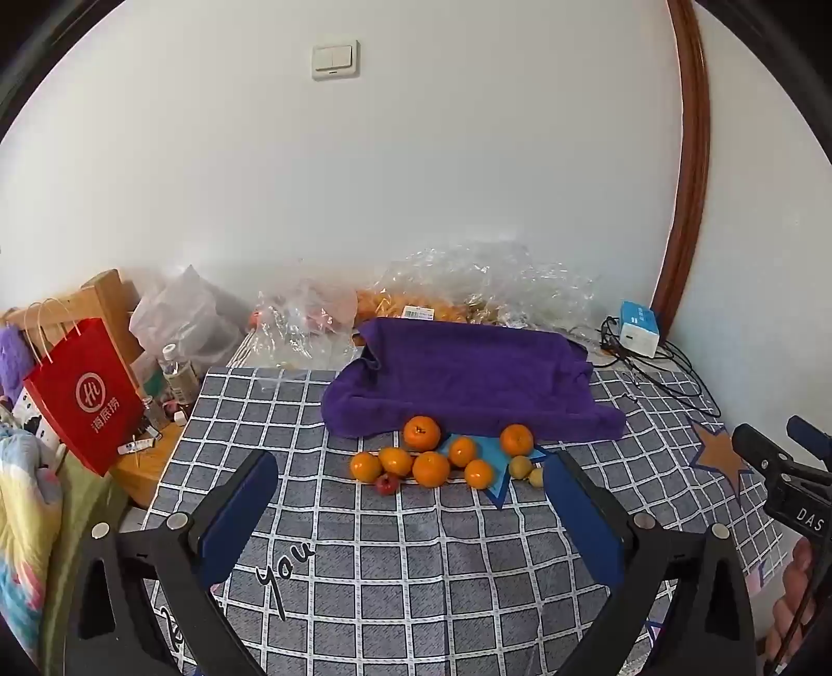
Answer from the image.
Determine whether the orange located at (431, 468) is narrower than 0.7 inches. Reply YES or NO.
NO

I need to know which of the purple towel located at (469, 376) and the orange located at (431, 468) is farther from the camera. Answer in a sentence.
The purple towel is further.

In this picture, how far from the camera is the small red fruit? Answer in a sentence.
It's 12.3 inches away.

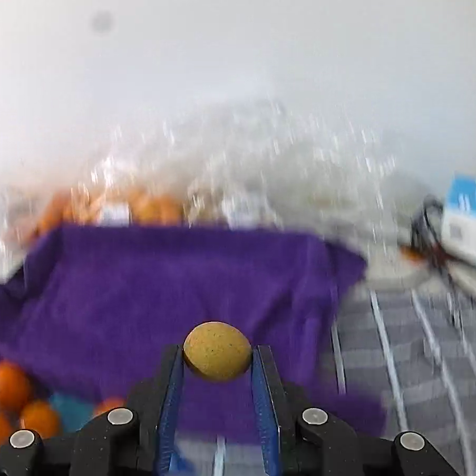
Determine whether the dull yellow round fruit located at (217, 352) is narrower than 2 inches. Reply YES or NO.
YES

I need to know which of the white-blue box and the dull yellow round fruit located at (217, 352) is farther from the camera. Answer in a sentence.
The white-blue box is further.

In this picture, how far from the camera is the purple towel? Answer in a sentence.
It's 12.2 inches away.

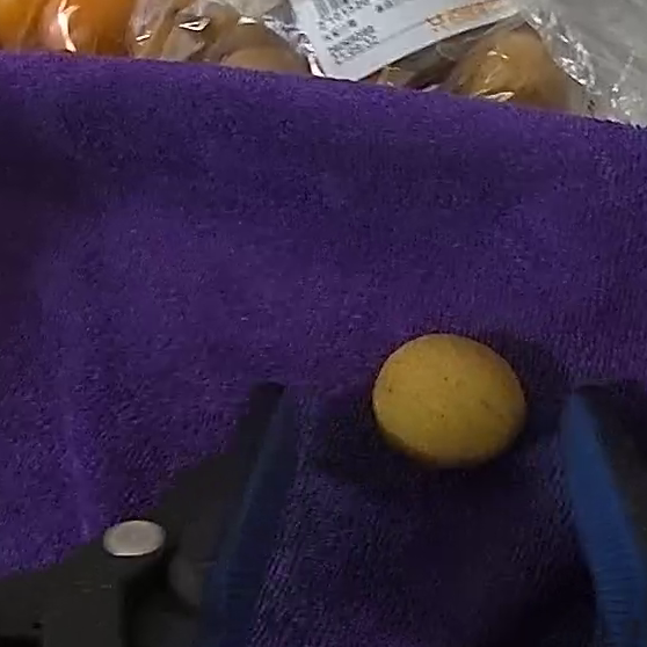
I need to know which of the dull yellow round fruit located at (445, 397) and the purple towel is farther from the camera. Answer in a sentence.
The purple towel is further.

